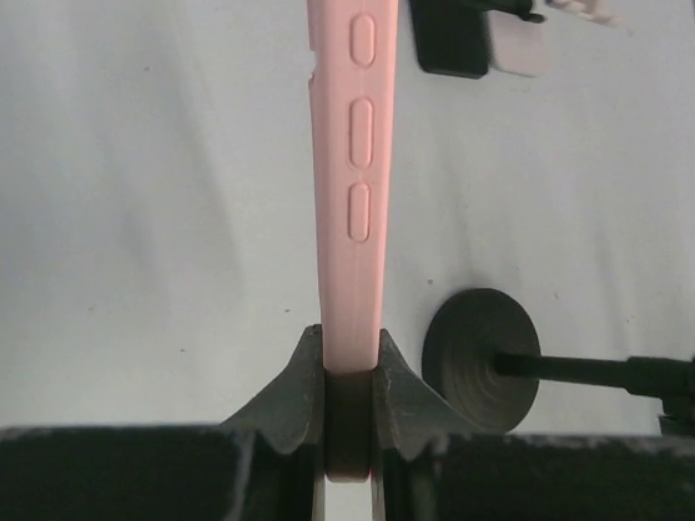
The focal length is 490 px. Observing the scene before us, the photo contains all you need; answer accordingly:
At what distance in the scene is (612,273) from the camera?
18.50 inches

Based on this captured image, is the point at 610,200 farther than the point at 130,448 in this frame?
Yes

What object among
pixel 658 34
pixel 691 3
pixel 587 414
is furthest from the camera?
pixel 691 3

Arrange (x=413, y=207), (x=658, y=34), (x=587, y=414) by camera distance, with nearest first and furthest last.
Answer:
(x=413, y=207)
(x=587, y=414)
(x=658, y=34)

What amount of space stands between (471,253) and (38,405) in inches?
11.45

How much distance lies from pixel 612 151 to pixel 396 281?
310mm

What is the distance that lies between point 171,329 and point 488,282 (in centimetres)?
23.9

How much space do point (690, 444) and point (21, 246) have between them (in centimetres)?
26.1

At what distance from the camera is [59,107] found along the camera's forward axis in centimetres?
24.1

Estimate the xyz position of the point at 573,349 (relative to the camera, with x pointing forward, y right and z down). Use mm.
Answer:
(427, 202, 80)

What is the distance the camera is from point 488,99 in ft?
1.320

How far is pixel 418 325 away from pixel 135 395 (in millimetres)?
185

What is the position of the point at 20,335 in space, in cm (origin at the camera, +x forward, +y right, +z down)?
(22.3, -14.9, 3.5)

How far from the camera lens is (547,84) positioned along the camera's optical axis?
446 millimetres

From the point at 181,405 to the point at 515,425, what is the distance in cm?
24.6

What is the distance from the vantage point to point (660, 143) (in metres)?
0.545

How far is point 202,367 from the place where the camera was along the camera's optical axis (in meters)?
0.263

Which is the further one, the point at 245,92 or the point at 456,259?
the point at 456,259

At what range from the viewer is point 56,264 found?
23.3 centimetres

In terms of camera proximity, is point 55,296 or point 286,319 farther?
point 286,319

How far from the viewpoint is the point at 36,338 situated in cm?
22.6

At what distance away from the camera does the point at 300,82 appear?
31.3 centimetres

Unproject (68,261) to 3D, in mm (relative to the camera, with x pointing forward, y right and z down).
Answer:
(236, -134, 0)
